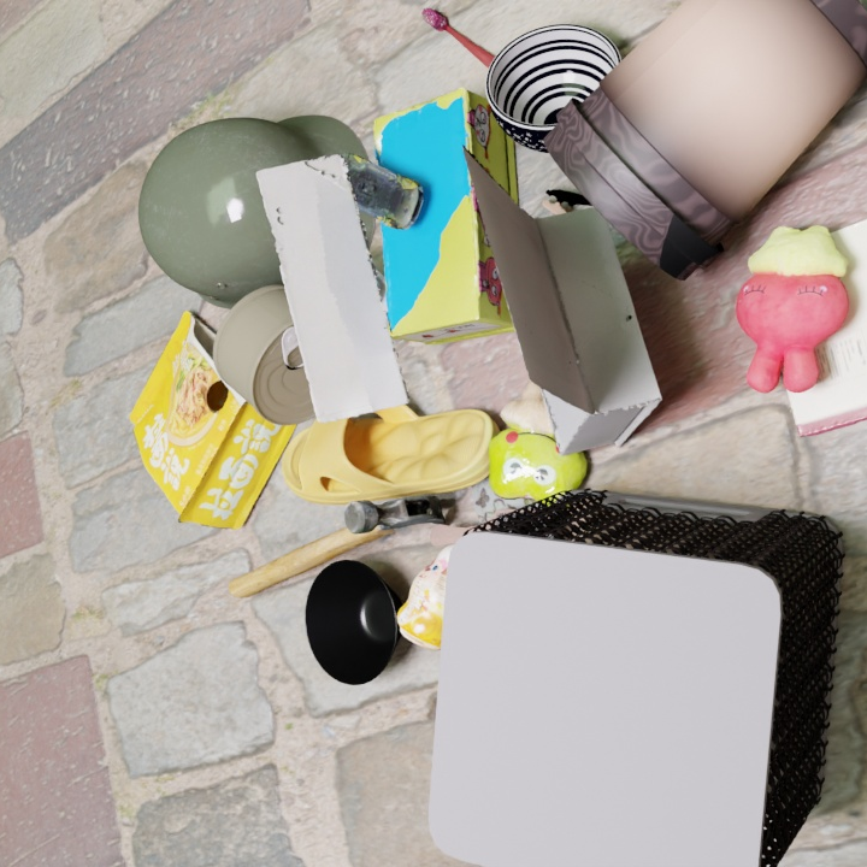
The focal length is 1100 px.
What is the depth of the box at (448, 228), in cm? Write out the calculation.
Opposite edges: (442, 95), (458, 341)
Real size ≈ 23.4 cm
Size in the image = √((458 − 442)² + (341 − 95)²) = 247 px
Distance from the camera = focal length × real size / size in the image = 1100 × 23.4 / 247 = 104.2 cm
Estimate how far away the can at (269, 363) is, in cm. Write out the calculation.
Opposite edges: (254, 290), (294, 424)
Real size ≈ 14.4 cm
Size in the image = √((294 − 254)² + (424 − 290)²) = 140 px
Distance from the camera = focal length × real size / size in the image = 1100 × 14.4 / 140 = 113.1 cm
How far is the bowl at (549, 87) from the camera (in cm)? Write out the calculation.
Opposite edges: (595, 29), (508, 134)
Real size ≈ 12.1 cm
Size in the image = √((595 − 508)² + (134 − 29)²) = 136 px
Distance from the camera = focal length × real size / size in the image = 1100 × 12.1 / 136 = 97.9 cm
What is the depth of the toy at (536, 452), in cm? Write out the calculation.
Opposite edges: (538, 392), (538, 500)
Real size ≈ 9.8 cm
Size in the image = 500 − 392 = 108 px
Distance from the camera = focal length × real size / size in the image = 1100 × 9.8 / 108 = 99.8 cm
